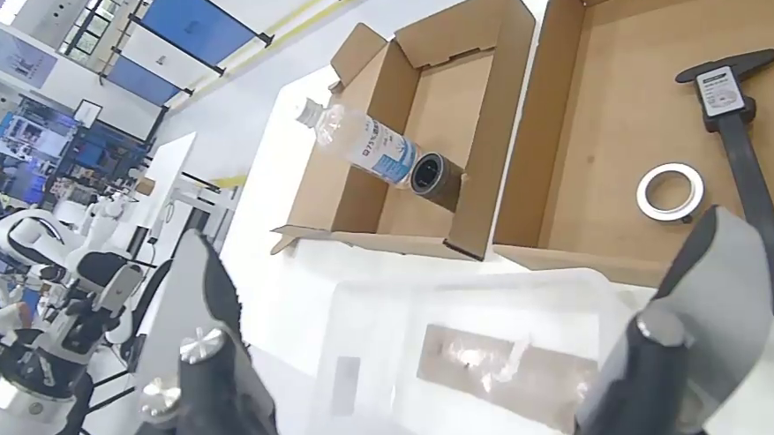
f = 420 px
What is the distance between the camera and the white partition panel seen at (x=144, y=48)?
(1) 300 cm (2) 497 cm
2
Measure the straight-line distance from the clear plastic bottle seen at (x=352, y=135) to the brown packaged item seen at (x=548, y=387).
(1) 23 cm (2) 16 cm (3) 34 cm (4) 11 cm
3
